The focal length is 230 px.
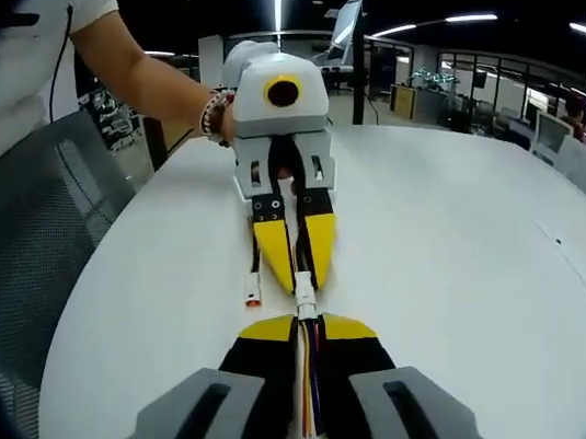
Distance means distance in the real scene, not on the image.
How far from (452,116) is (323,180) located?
5247mm

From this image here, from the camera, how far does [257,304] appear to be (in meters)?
0.151

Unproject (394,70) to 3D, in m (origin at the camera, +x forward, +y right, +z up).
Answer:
(4.596, 2.567, 3.818)

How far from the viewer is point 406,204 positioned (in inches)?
9.56

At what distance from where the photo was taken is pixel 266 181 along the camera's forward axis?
0.558 feet

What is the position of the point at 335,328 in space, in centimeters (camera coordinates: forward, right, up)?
(9.1, 1.8, -4.8)

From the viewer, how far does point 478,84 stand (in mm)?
2875

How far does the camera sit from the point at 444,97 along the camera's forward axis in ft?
12.039

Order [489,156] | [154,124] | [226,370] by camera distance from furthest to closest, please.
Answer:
[154,124]
[489,156]
[226,370]

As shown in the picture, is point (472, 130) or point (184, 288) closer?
point (184, 288)

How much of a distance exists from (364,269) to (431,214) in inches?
4.73

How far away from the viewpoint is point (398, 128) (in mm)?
541

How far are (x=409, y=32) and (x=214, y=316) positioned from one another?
6711 millimetres

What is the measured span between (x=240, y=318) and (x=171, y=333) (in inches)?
2.04

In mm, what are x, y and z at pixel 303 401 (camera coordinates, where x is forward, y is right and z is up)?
(90, 4, -92)

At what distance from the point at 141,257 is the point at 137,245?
24mm

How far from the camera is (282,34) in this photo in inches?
184.02

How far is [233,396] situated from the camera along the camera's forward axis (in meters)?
0.049

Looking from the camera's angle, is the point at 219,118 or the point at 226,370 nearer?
the point at 226,370

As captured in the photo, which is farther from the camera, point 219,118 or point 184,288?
point 219,118

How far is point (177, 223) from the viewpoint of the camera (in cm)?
23.2

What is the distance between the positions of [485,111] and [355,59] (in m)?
4.890

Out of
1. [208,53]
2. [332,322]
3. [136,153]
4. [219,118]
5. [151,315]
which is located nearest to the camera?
[332,322]
